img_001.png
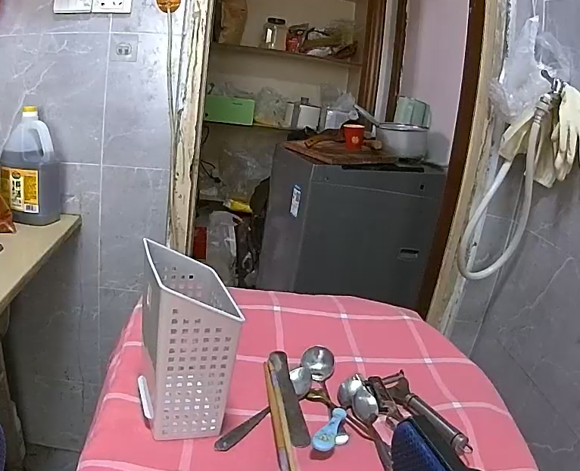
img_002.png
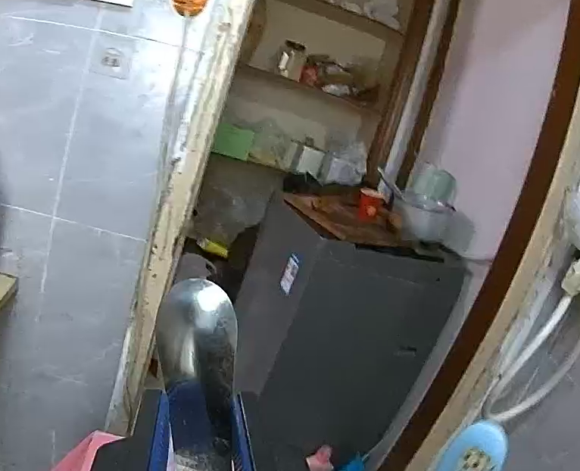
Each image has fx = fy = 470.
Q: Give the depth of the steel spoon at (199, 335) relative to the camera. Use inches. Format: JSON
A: {"value_in": 4.6}
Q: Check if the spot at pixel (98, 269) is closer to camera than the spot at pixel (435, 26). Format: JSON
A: {"value": true}
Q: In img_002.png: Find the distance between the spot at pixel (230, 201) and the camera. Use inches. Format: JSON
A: {"value_in": 76.8}
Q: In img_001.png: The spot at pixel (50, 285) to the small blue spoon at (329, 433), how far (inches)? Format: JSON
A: {"value_in": 33.5}
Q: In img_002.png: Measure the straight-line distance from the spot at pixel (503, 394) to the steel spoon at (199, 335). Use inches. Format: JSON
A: {"value_in": 38.9}
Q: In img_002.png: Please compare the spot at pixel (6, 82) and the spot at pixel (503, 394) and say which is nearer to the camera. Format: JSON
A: {"value": "spot at pixel (6, 82)"}
